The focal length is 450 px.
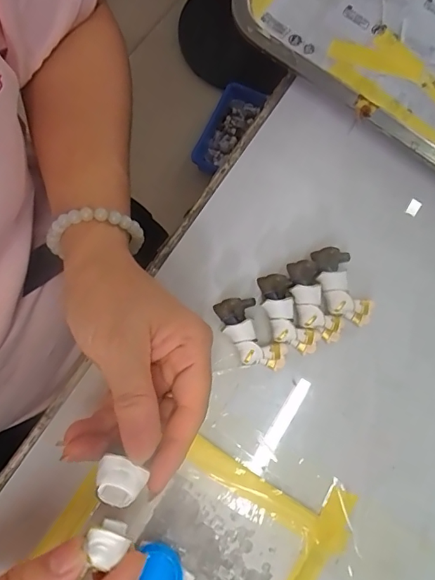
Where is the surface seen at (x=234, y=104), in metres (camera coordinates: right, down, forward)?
(0.044, -0.487, 1.175)

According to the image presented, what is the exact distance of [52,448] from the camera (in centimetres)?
26.5

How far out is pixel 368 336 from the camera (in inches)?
10.73

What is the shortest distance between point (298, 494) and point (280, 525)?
0.73 inches

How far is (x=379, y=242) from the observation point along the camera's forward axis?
279 millimetres

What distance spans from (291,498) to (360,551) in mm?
46

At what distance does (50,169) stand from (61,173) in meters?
0.011

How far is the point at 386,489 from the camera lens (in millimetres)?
254

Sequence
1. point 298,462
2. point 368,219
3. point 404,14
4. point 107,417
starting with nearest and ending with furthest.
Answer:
point 107,417 → point 298,462 → point 368,219 → point 404,14

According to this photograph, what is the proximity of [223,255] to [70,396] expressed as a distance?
12.7 cm

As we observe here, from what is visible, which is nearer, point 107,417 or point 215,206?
point 107,417

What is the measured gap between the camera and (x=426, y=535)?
0.249m

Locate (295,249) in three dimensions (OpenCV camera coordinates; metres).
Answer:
(0.049, -0.025, 0.283)

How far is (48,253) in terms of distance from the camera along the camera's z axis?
13.13 inches

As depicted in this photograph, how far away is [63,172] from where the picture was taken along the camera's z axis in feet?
0.902

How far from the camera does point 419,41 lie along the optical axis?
0.317 meters

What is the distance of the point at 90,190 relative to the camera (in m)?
0.270

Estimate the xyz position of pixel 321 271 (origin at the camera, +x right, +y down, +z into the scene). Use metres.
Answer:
(0.061, -0.011, 0.261)

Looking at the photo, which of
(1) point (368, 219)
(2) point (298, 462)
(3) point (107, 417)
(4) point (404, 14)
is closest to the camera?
(3) point (107, 417)

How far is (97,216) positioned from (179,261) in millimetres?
61

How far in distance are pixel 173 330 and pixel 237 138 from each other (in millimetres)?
1032

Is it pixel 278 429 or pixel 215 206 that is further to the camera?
pixel 215 206

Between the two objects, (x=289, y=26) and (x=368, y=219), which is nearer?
(x=368, y=219)
